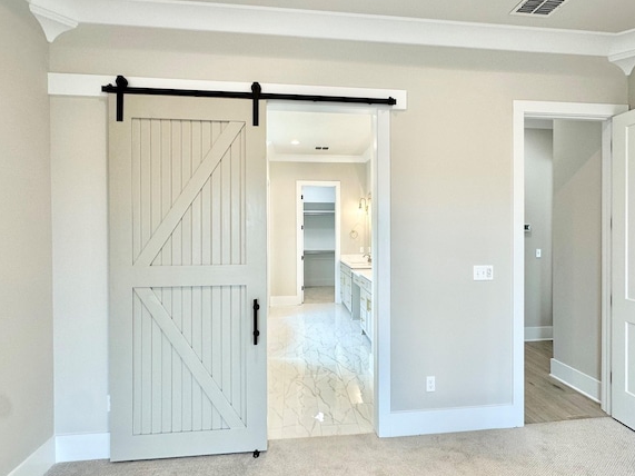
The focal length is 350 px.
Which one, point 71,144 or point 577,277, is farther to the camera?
point 577,277

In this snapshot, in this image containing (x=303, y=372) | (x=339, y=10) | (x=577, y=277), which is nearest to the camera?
(x=339, y=10)

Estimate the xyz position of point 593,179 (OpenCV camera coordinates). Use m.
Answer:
(2.35, -0.50, 2.92)

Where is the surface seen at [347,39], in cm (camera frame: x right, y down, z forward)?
(21, -136, 239)

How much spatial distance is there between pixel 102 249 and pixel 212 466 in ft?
5.03

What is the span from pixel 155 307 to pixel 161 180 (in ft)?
2.67

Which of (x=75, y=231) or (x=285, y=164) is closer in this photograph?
(x=75, y=231)

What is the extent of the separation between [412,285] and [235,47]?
79.9 inches

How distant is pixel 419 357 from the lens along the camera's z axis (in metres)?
2.54

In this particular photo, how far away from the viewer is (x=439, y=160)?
99.4 inches

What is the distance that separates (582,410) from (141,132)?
3.88 m

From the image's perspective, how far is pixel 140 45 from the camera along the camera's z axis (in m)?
2.32

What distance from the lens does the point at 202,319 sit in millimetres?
2359

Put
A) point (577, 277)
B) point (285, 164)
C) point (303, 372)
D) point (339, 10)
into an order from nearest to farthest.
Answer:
point (339, 10) < point (577, 277) < point (303, 372) < point (285, 164)

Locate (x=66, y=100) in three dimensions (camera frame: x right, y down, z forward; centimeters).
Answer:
(-159, -87, 230)

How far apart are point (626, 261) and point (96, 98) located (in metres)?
3.84

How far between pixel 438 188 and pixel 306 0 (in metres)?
1.51

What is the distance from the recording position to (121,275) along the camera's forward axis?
2304mm

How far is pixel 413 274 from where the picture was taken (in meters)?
2.53

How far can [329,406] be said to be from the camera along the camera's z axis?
3.04m

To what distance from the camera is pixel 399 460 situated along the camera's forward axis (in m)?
2.25

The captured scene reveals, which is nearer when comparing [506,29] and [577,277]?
[506,29]

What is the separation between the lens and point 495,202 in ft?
8.40
